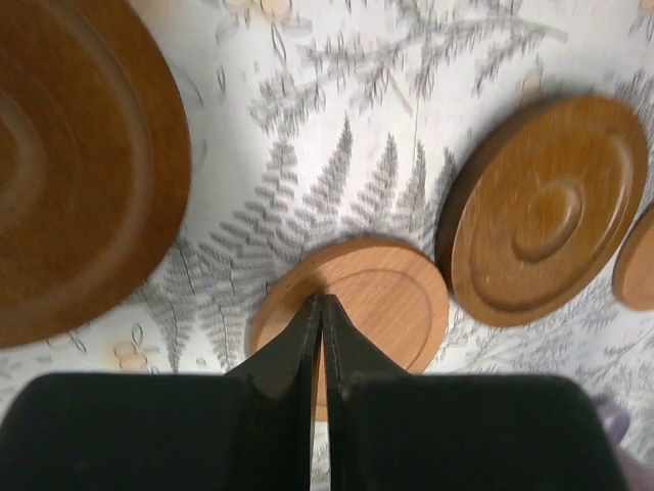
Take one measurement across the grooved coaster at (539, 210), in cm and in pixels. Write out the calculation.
Actual size ≈ 10.4 cm
Opposite edges: (453, 294), (633, 114)
Size in pixels = √((633 - 453)² + (294 - 114)²) = 255 px
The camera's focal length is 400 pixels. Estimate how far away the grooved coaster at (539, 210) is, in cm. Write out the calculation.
Distance from the camera = focal length · actual size / size in pixels = 400 · 10.4 / 255 = 16.3 cm
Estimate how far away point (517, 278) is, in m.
0.185
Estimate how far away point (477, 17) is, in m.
0.131
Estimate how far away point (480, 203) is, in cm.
15.4
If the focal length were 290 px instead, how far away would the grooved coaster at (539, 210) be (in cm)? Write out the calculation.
Distance from the camera = focal length · actual size / size in pixels = 290 · 10.4 / 255 = 11.8 cm
